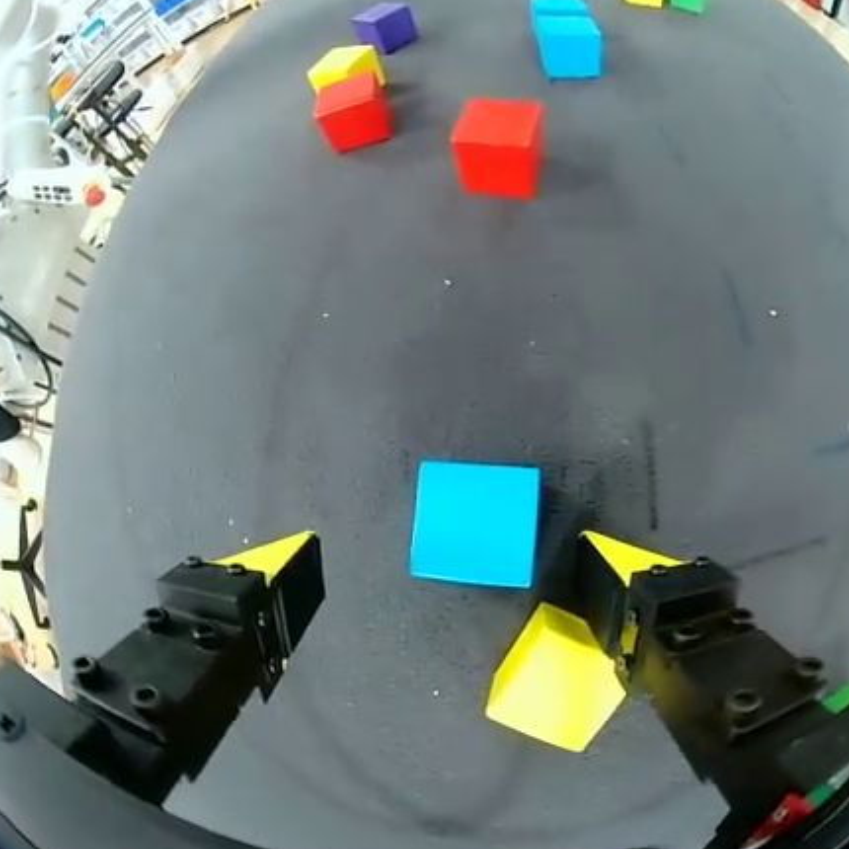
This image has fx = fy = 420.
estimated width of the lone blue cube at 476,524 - 3.0 cm
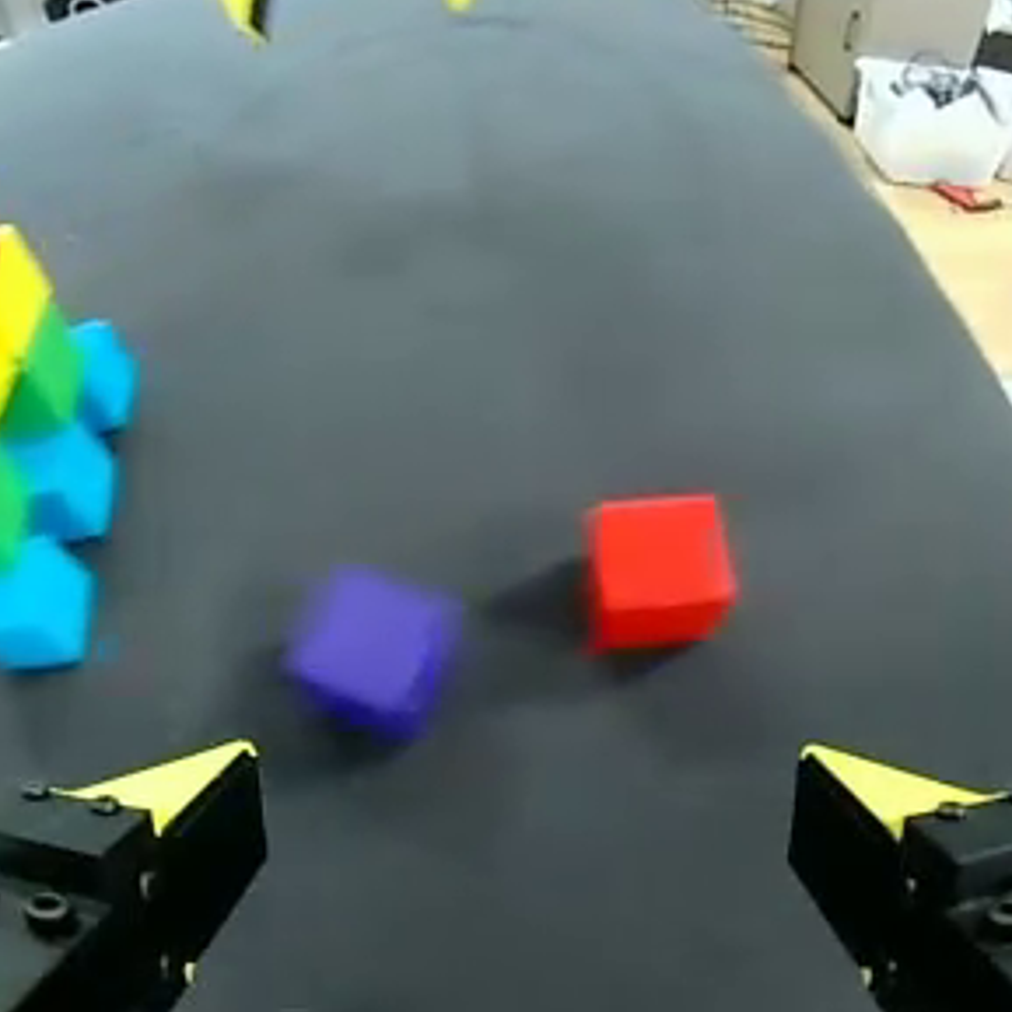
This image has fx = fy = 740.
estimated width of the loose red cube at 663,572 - 3.6 cm
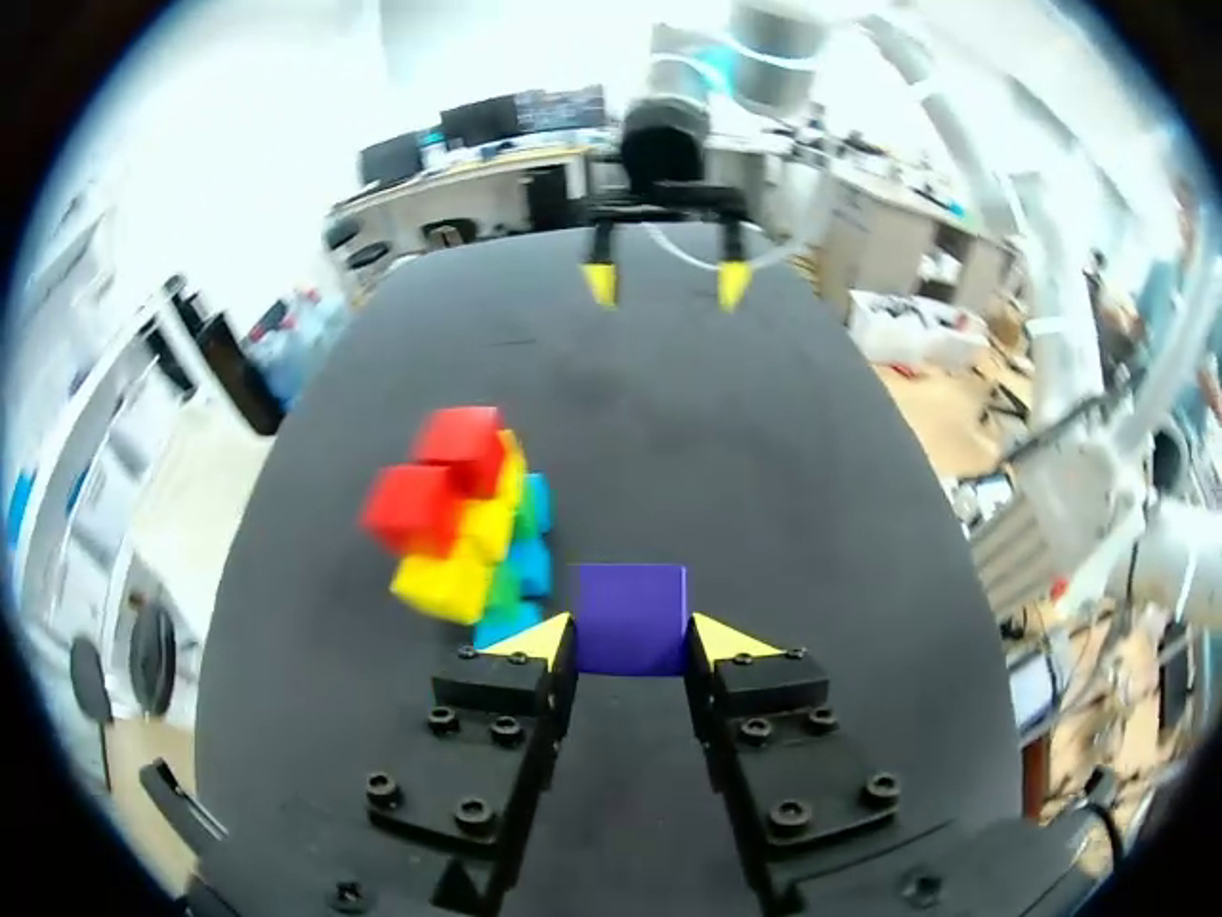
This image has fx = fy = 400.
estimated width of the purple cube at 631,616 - 3.0 cm
